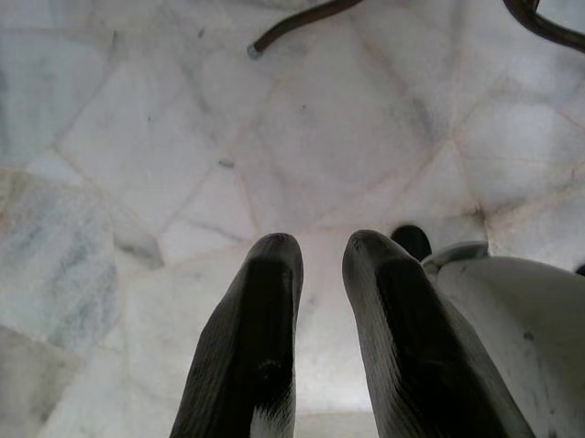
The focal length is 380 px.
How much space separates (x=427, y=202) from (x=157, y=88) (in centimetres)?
60.4

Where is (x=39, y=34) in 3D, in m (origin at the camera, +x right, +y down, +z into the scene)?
(-0.597, -0.437, 0.880)

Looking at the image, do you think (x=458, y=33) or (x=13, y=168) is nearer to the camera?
(x=458, y=33)

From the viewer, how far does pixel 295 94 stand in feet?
2.380

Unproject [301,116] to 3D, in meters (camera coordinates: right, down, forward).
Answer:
(0.017, -0.198, 0.720)

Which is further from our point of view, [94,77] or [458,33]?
[94,77]

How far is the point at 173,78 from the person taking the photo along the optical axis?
2.587 ft

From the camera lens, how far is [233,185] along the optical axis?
73.5 cm

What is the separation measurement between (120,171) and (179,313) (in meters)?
0.327

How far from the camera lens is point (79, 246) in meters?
0.794

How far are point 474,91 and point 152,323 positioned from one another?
2.489 feet

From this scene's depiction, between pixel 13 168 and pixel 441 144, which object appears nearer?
pixel 441 144

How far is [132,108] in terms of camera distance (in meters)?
0.808

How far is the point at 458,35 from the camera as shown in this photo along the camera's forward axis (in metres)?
0.681

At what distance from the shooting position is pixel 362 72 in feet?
2.314

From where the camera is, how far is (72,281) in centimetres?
78.9

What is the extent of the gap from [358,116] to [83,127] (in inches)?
23.98

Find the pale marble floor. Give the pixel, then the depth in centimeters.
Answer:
(137, 136), 79.6 centimeters
